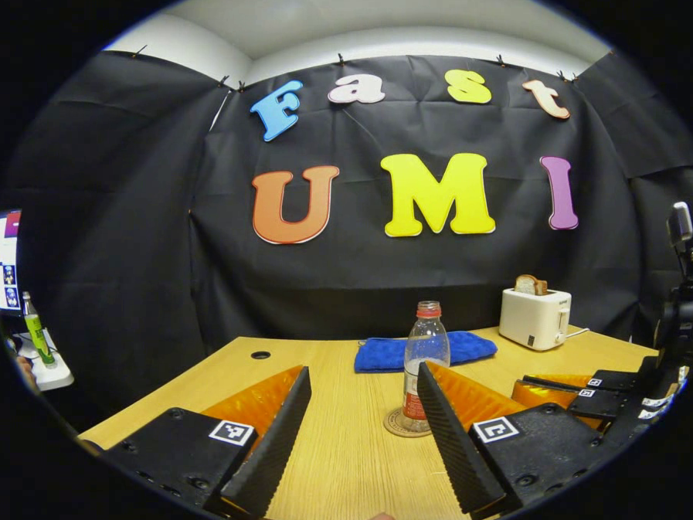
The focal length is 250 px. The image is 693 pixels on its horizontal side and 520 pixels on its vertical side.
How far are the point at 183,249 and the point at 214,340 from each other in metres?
0.353

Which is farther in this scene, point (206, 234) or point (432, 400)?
point (206, 234)

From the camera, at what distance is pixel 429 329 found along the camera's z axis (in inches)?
9.52

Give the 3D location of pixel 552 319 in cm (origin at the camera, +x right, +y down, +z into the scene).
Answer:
(44.7, 14.8, 38.0)

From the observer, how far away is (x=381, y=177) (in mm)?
659

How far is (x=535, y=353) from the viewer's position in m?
0.396

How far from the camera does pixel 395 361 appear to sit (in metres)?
0.456

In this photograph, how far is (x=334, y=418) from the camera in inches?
11.58

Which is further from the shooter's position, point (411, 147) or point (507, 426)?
point (411, 147)

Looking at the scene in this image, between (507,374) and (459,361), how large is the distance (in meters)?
0.111

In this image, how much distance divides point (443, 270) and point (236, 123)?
93.7 centimetres

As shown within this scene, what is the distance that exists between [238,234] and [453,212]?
62.6cm

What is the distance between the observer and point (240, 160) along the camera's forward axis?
0.716 metres

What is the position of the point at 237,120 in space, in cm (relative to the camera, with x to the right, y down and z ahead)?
(-43.4, -60.8, 73.3)

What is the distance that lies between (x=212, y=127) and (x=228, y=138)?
12.2cm

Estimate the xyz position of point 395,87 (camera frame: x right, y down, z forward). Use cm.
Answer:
(15.9, -70.8, 66.3)

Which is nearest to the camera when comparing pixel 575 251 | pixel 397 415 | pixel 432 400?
pixel 432 400

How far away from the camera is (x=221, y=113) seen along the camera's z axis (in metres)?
0.733

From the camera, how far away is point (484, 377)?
0.361 meters

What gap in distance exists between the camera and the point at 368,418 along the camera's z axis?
291mm

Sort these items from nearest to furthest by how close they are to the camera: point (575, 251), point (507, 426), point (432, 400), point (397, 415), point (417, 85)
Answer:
point (507, 426) < point (432, 400) < point (397, 415) < point (575, 251) < point (417, 85)

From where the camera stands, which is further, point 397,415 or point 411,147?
point 411,147

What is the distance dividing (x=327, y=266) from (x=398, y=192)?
304 millimetres
